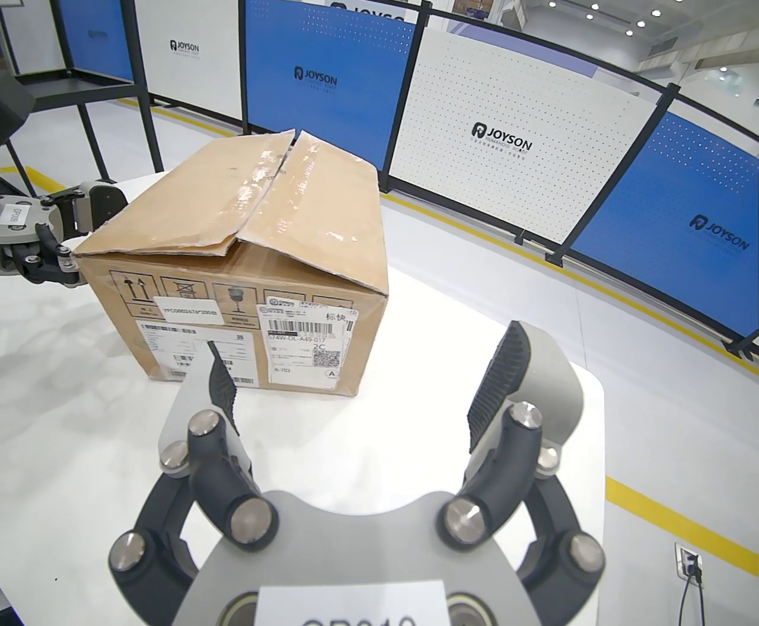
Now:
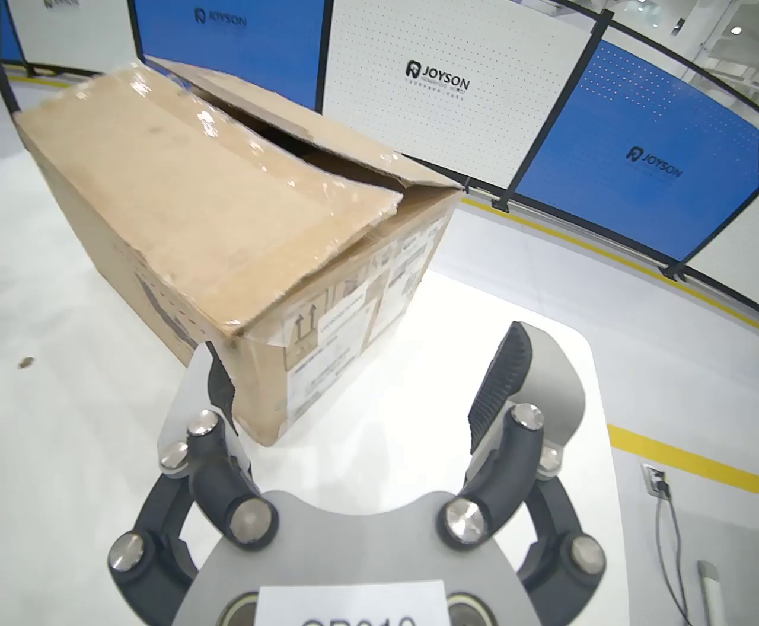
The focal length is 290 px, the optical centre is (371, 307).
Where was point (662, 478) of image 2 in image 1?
[694, 562]
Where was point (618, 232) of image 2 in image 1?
[680, 300]
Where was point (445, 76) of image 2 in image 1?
[508, 137]
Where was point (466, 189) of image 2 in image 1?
[520, 241]
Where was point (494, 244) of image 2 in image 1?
[542, 296]
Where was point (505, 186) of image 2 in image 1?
[560, 241]
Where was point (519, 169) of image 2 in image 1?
[575, 227]
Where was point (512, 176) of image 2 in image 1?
[568, 233]
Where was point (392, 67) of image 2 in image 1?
[460, 127]
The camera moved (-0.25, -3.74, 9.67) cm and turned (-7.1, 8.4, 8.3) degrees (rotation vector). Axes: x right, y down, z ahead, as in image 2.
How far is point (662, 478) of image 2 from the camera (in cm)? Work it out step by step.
Match in image 1: (694, 562)
Lens distortion: too large to triangulate
Estimated depth ≈ 100.2 cm
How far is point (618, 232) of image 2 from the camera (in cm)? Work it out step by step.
Match in image 1: (680, 300)
Lens distortion: too large to triangulate
Estimated depth ≈ 213.4 cm
